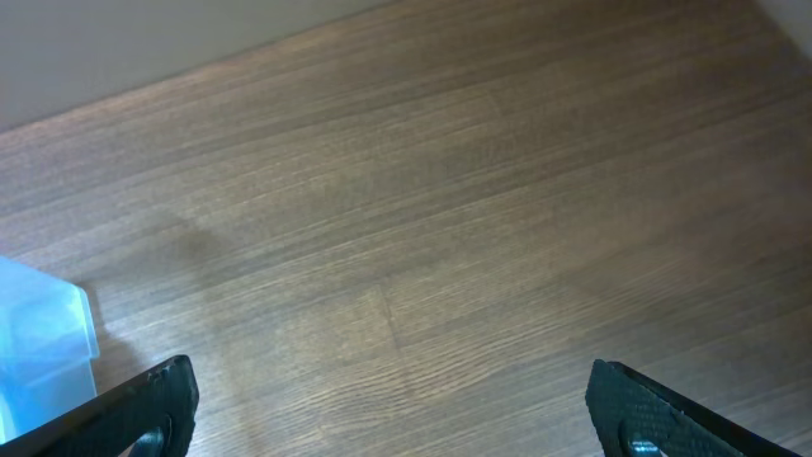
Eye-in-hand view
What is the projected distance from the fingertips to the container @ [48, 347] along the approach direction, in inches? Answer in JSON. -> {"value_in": 5.7}
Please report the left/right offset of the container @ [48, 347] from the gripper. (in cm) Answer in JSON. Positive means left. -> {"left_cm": 24.1}
